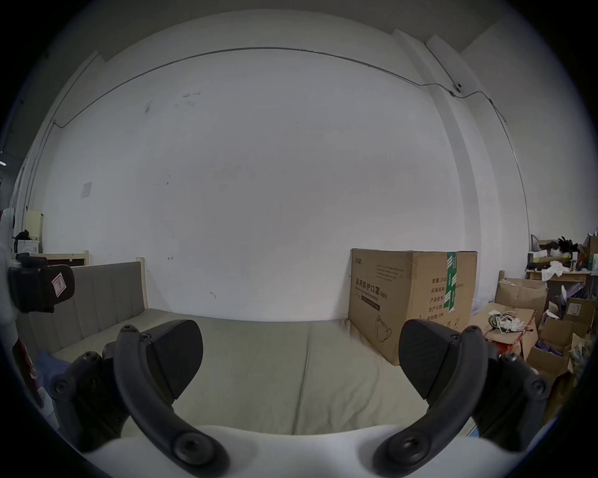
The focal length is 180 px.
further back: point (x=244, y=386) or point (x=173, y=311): Point (x=173, y=311)
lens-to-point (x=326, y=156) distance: 117.8 centimeters
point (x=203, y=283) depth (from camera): 104.3 centimeters
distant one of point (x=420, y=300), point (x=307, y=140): Point (x=307, y=140)
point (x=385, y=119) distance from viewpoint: 122.9 centimeters
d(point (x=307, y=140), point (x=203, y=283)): 123.8 centimeters
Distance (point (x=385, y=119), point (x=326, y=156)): 75.3 centimeters
